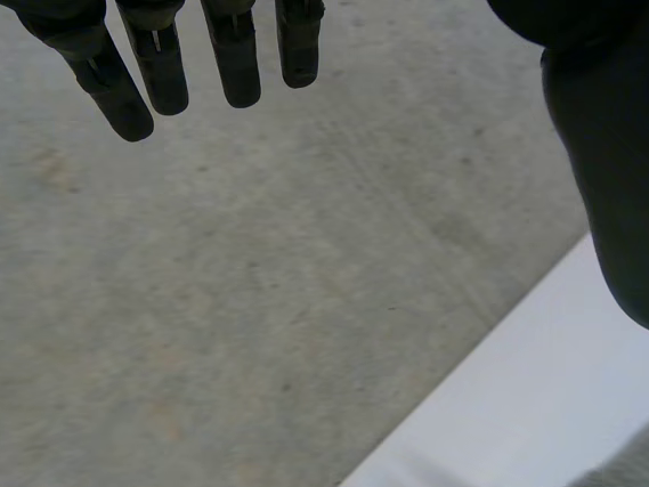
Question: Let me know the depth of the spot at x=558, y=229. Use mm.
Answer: Depth: 508 millimeters.

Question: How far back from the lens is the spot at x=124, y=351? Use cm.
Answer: Somewhere near 39.7 centimeters.

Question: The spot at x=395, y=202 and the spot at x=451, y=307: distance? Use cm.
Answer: Straight line: 12.4 centimeters.

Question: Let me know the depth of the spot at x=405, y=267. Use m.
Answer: Maybe 0.465 meters.

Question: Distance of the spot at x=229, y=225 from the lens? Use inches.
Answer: The camera is 17.3 inches from the spot at x=229, y=225.

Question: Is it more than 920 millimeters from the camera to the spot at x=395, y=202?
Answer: no

